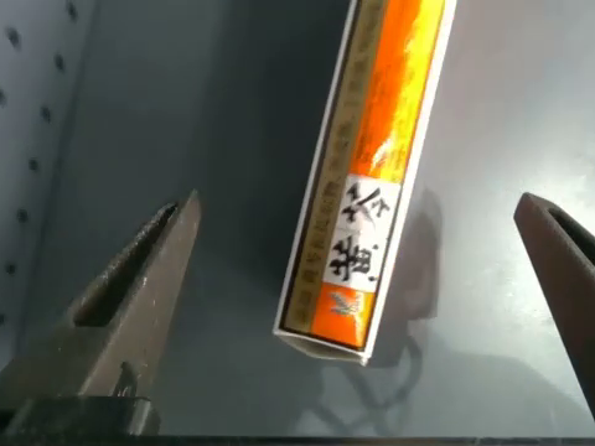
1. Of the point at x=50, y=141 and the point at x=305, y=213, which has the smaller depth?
point at x=305, y=213
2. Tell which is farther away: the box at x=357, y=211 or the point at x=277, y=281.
point at x=277, y=281
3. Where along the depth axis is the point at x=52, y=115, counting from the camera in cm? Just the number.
19.7
